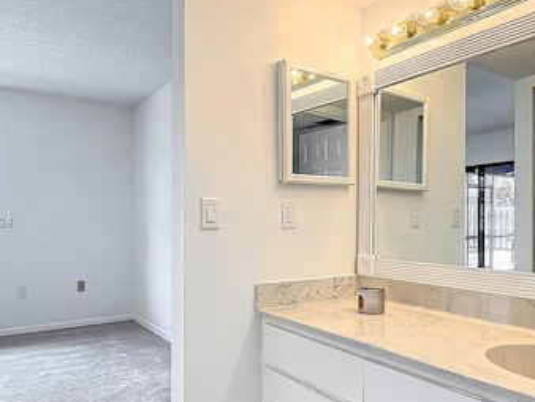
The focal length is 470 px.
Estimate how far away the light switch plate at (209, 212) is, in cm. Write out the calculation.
Edges: (209, 197), (209, 230)
Actual span: about 12.8 cm
Apparent span = 230 - 197 = 33 px
Depth = focal length * actual span / apparent span = 470 * 12.8 / 33 = 182.3 cm
